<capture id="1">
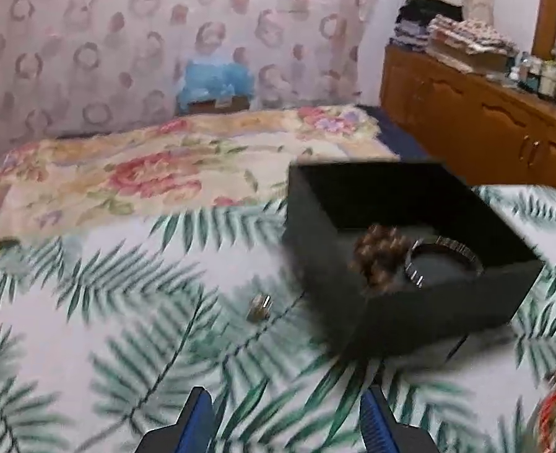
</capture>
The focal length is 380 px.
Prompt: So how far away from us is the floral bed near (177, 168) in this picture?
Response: Roughly 103.6 centimeters

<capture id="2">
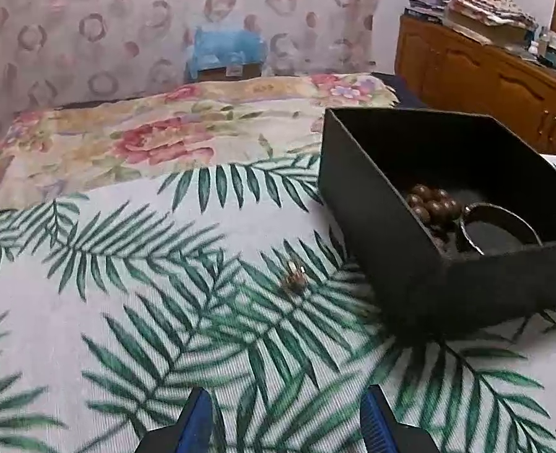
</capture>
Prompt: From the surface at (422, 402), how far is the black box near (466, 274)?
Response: Roughly 5.6 centimeters

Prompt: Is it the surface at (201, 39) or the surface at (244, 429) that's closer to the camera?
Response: The surface at (244, 429)

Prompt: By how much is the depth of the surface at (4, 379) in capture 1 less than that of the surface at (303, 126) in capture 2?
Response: 85.6 centimeters

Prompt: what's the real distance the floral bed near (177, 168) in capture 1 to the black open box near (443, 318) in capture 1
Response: Roughly 94.8 centimeters

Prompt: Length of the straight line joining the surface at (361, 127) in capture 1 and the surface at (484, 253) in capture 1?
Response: Roughly 117.2 centimeters

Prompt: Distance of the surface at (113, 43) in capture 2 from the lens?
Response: Roughly 162.9 centimeters

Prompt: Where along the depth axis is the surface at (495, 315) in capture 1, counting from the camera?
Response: Roughly 20.7 centimeters

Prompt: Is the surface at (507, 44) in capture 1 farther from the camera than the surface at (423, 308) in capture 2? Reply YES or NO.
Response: YES

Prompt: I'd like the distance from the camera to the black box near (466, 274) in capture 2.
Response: Roughly 12.6 centimeters

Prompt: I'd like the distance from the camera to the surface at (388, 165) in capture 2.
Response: Roughly 23.8 centimeters

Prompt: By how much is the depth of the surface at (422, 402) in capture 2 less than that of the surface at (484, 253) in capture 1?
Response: 10.8 centimeters

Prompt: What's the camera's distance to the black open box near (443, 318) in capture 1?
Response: Roughly 18.9 centimeters

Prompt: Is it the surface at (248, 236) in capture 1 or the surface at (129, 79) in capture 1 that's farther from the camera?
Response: The surface at (129, 79) in capture 1

